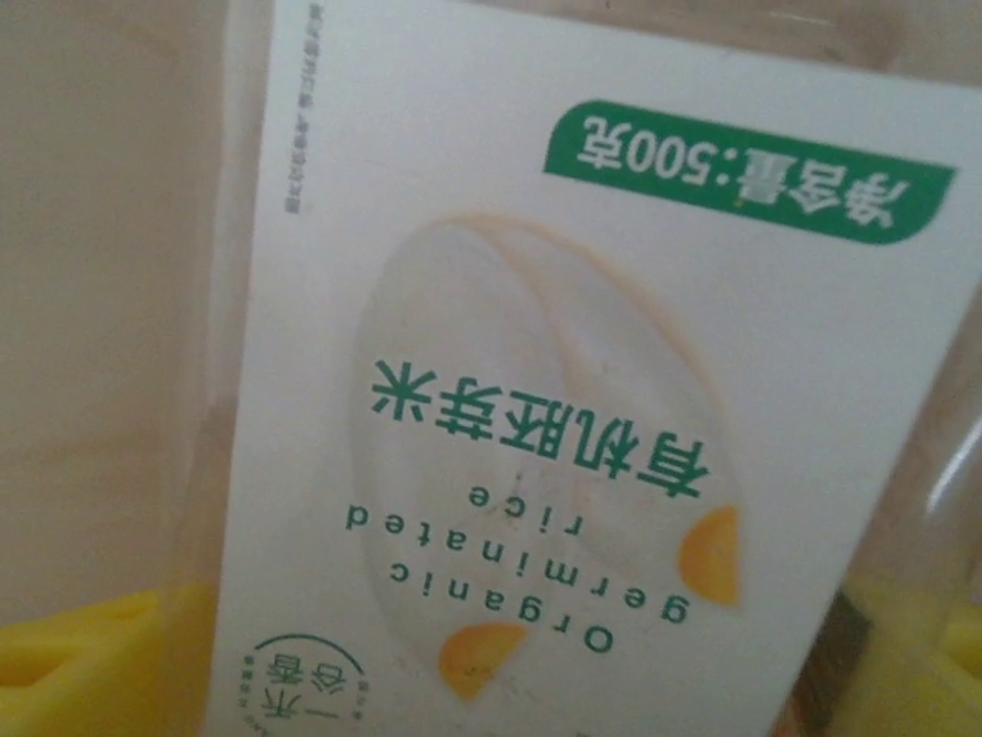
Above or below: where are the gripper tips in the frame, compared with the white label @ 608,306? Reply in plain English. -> In the frame, the gripper tips are below the white label @ 608,306.
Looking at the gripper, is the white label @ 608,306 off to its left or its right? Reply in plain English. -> Hmm, right.
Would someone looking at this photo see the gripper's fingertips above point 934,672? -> Yes.
